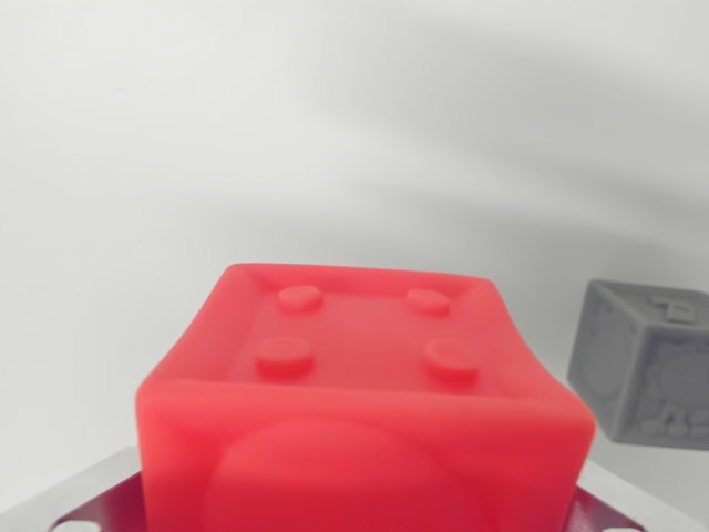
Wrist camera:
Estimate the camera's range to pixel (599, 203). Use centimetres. 25.2 cm
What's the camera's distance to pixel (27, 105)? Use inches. 9.5 in
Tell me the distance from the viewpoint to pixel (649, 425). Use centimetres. 23.1 cm
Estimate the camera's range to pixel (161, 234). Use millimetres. 257 mm
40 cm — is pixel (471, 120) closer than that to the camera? Yes
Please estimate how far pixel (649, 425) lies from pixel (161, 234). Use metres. 0.225 m
